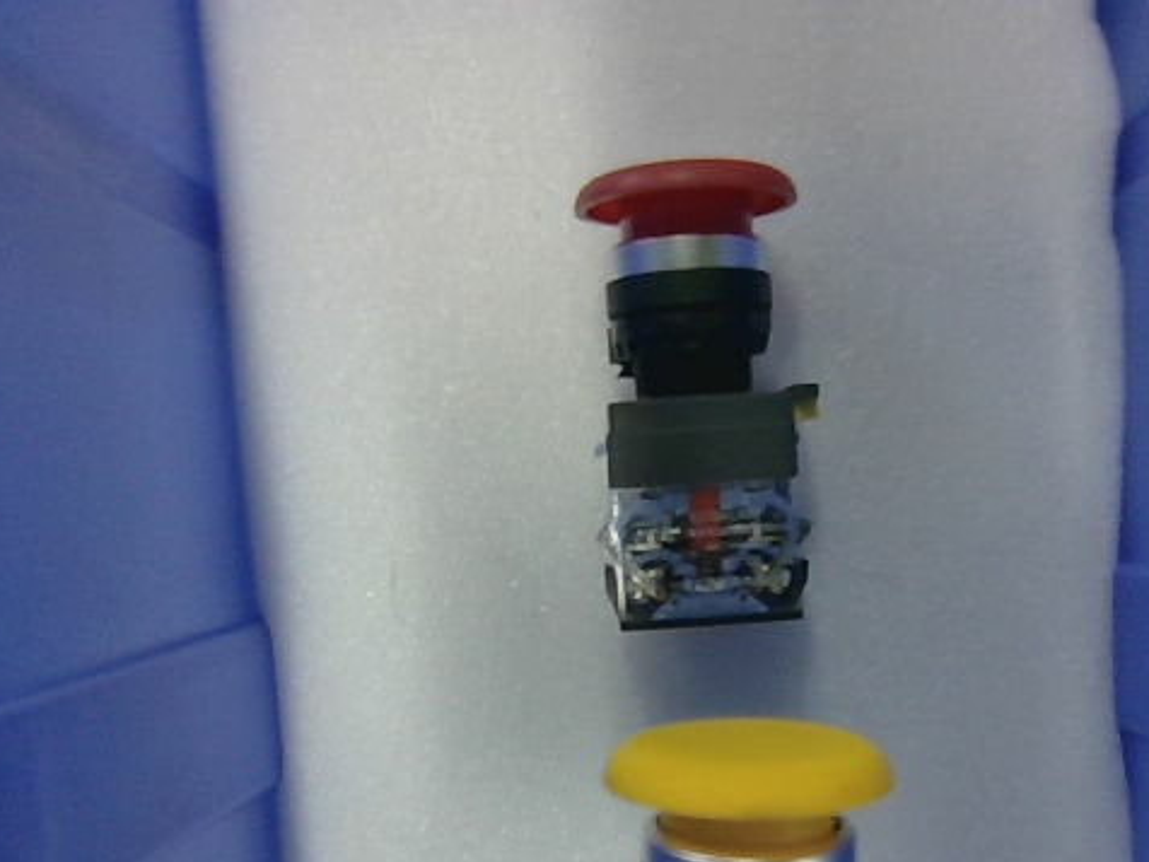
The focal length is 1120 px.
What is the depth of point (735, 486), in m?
0.191
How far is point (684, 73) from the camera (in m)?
0.215
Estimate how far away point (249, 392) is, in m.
0.218
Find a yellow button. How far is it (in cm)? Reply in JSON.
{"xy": [744, 766], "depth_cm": 14.8}
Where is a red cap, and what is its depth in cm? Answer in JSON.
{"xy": [708, 194], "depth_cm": 18.4}
